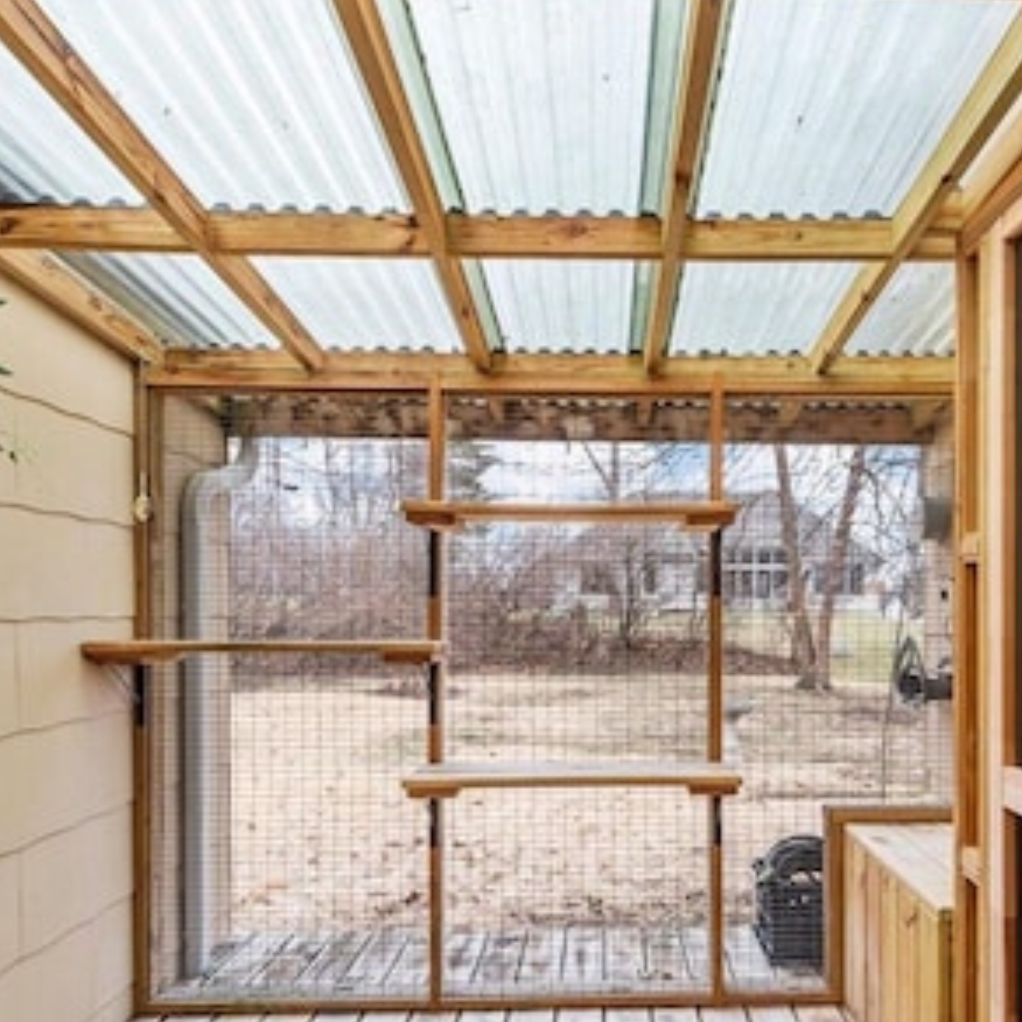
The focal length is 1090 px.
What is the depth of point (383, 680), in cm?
287.4
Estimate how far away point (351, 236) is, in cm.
215.5
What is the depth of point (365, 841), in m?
2.874
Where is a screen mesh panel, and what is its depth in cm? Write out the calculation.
Location: (530, 691)
Endpoints: (152, 768), (943, 607)
Size in pixels = sqrt((943 - 152)^2 + (768 - 607)^2) = 807 px
Actual size: about 217.3 cm
Depth = focal length * actual size / size in pixels = 1090 * 217.3 / 807 = 293.5 cm
